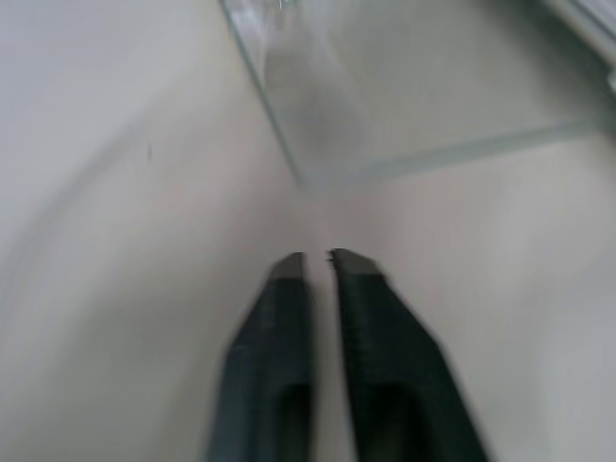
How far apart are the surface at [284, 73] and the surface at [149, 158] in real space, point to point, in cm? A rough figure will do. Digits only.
6
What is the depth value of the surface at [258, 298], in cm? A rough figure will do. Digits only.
8
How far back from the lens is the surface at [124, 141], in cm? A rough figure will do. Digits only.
13
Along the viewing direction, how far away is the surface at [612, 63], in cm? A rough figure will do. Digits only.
12
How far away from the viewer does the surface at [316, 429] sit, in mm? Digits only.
71
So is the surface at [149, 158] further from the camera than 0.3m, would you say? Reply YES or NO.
NO.
